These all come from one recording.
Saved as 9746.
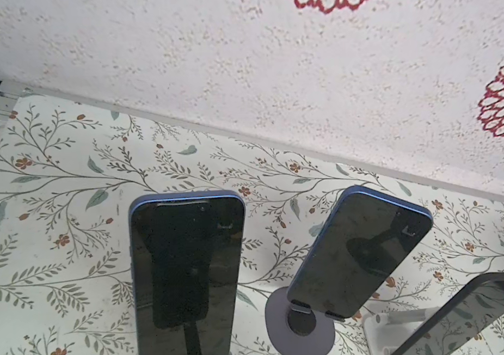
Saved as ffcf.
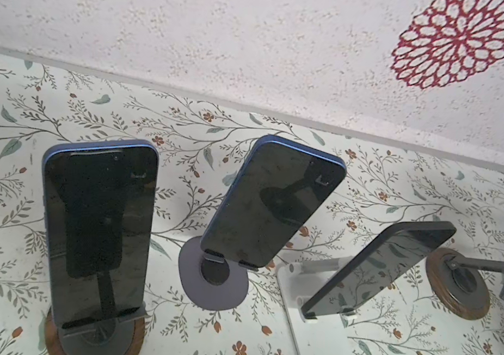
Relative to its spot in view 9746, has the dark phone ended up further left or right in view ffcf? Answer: Left
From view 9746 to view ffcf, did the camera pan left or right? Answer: Right
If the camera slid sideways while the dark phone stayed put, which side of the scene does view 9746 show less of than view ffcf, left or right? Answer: Right
